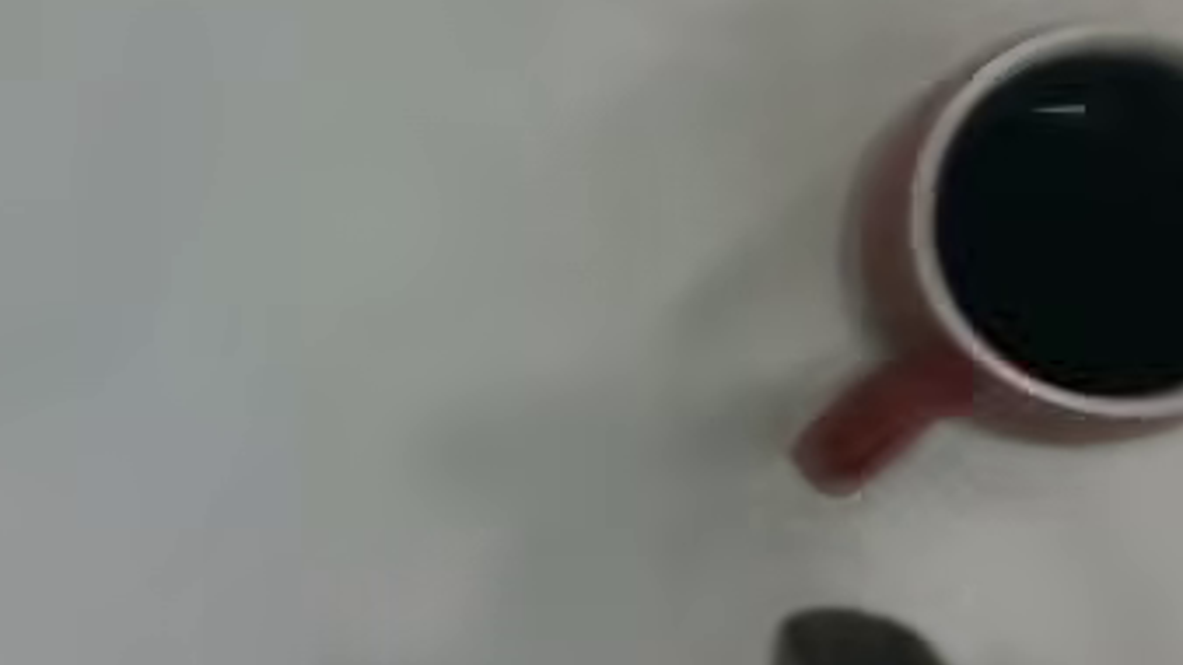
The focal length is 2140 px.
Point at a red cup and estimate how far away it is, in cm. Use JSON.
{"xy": [943, 369], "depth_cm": 45.4}
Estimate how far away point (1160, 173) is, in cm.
47.2
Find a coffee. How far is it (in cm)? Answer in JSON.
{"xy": [1114, 232], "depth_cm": 48.3}
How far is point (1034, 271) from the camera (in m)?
0.488
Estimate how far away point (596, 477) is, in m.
0.549
